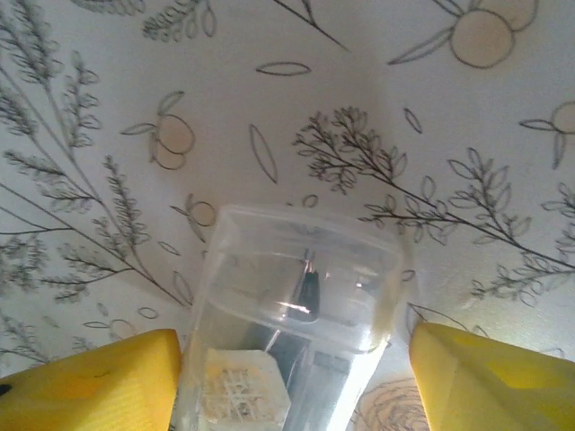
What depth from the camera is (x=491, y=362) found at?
0.232 ft

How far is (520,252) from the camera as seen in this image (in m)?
0.077

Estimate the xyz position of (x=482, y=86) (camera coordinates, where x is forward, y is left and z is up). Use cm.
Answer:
(6.6, -3.6, 2.5)

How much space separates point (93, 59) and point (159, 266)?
0.178 feet

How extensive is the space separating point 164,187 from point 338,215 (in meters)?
0.044

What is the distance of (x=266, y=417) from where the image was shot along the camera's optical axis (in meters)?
0.083

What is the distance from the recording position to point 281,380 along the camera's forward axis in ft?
0.286

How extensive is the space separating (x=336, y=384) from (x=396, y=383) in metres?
0.021

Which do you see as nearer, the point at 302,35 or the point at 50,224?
the point at 302,35

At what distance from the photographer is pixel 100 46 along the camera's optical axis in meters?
0.077

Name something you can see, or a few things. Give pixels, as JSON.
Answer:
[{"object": "clear plastic container", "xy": [296, 297]}]

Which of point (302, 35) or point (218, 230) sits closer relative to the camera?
point (302, 35)

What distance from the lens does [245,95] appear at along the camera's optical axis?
7.5cm

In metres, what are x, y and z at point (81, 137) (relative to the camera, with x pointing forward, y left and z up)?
(0.087, 0.053, 0.020)

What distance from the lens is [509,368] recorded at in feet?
0.235

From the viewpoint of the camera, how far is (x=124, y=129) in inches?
3.32

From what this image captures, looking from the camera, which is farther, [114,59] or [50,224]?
[50,224]

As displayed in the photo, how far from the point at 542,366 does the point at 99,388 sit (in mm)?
85
